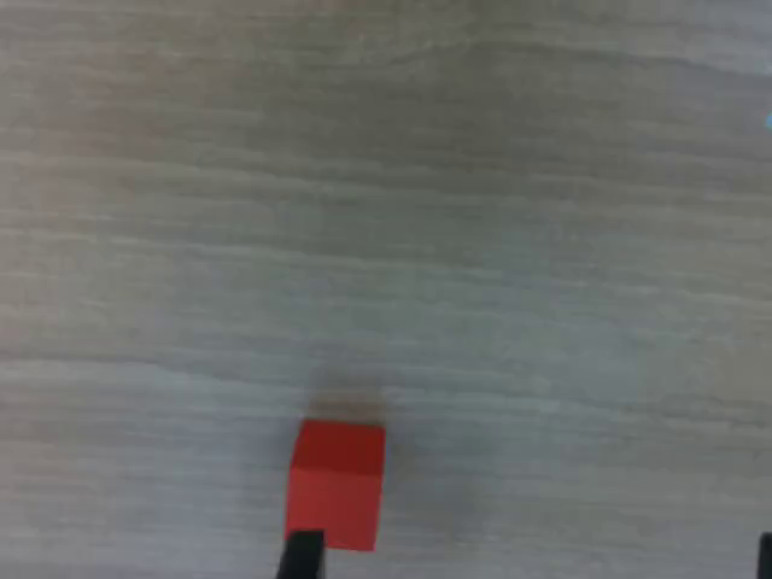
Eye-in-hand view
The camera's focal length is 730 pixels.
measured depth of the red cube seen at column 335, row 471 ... 20 centimetres
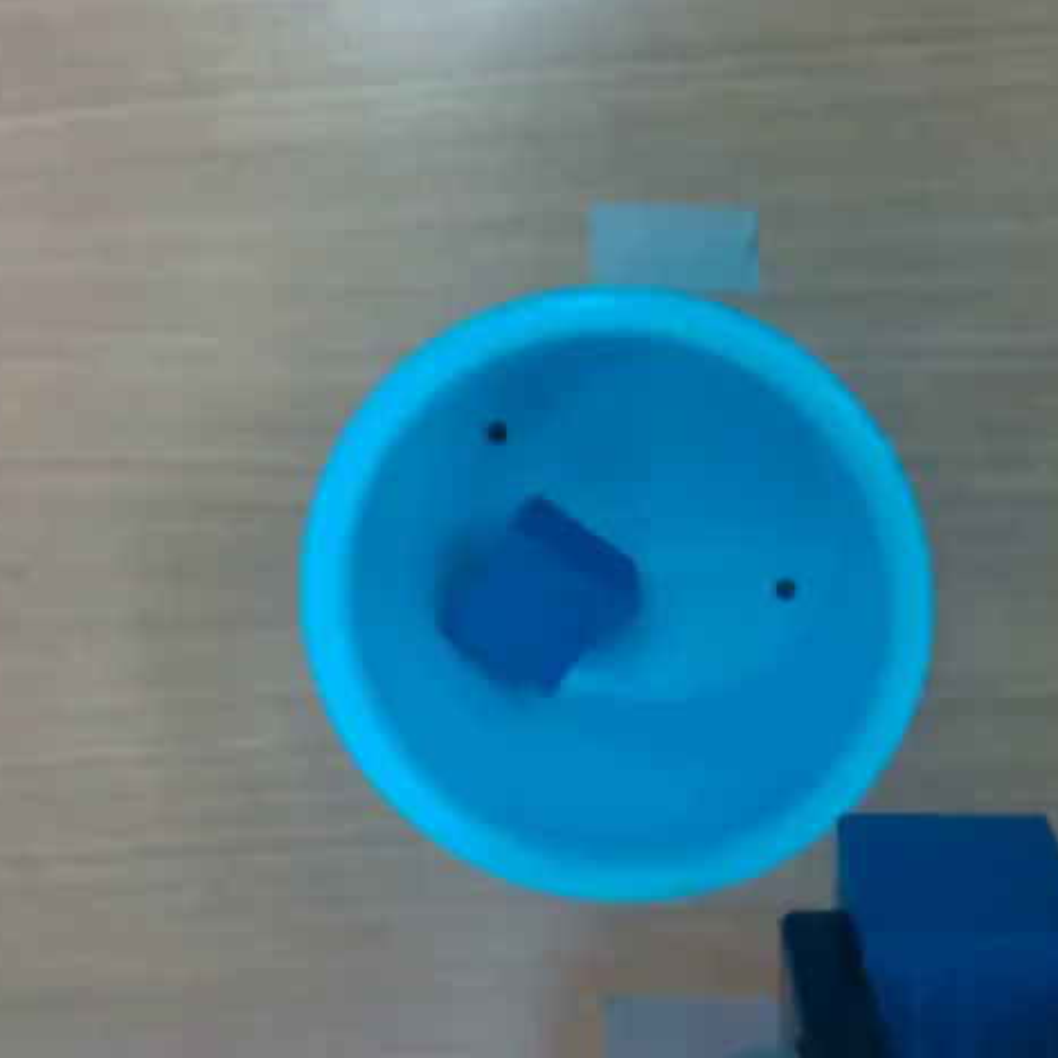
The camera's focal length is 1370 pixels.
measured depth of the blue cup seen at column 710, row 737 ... 27 centimetres
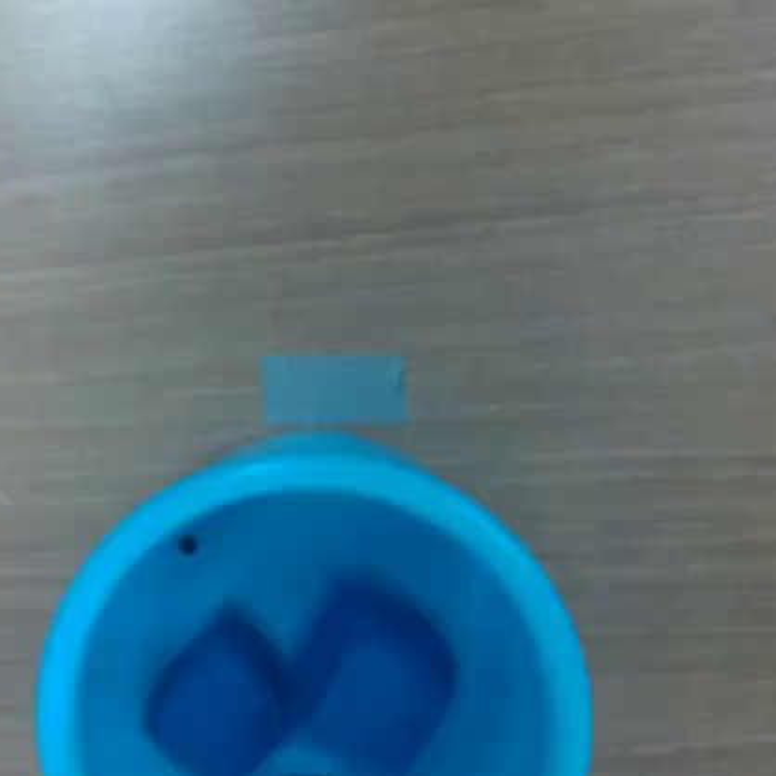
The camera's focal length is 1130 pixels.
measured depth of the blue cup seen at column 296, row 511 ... 27 centimetres
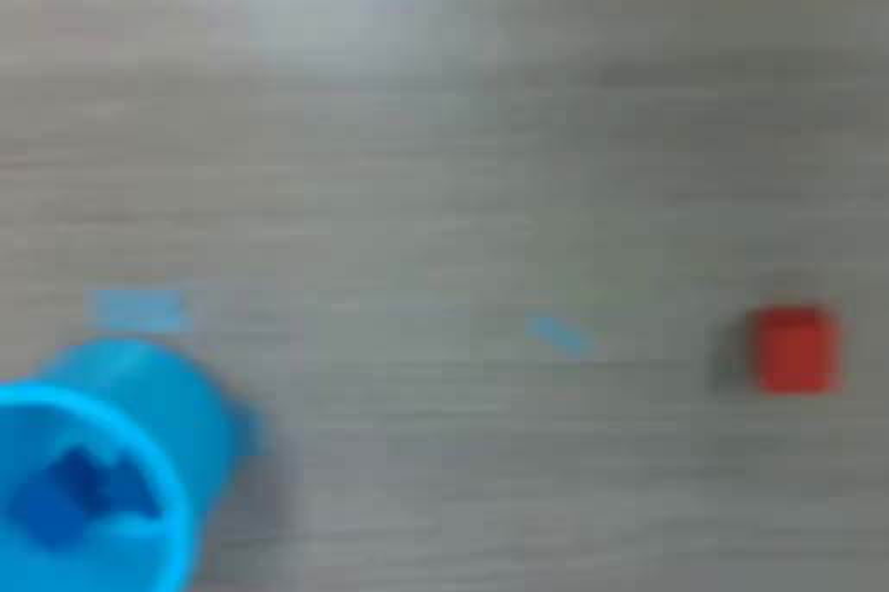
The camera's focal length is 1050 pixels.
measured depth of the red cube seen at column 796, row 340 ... 38 centimetres
